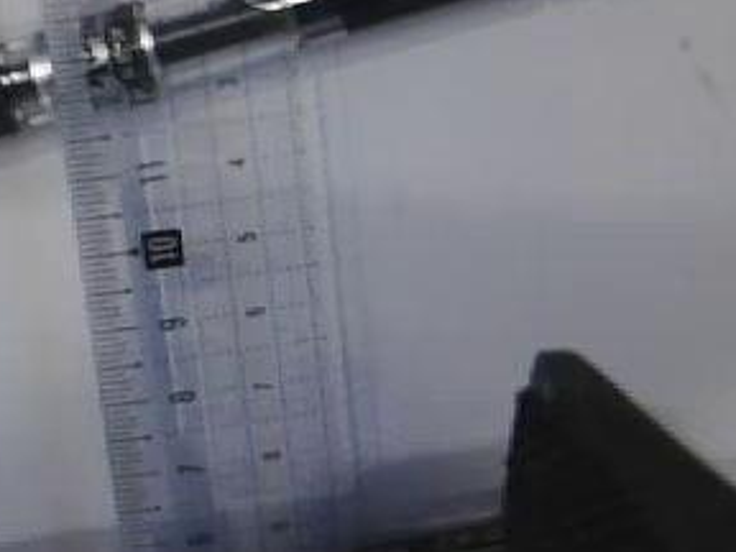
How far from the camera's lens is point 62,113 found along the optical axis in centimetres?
15.5

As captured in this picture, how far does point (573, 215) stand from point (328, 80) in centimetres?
3.9

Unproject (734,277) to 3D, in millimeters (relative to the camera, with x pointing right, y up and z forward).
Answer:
(51, 0, 182)

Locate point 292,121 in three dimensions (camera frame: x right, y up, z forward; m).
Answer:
(-0.010, 0.020, 0.164)

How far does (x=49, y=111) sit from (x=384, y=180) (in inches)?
1.80

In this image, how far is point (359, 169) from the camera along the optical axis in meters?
0.17

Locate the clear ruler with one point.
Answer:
(195, 256)

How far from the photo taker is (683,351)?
184 mm

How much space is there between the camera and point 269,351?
17.4 centimetres

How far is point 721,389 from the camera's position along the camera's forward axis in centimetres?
18.7

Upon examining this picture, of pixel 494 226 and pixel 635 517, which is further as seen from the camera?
pixel 494 226

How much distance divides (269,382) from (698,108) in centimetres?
6.9

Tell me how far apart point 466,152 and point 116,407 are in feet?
0.19

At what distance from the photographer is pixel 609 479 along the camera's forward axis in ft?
0.32

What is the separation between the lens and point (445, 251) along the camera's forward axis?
0.571 ft

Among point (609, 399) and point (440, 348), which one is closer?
point (609, 399)

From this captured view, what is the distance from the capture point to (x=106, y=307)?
16.8cm
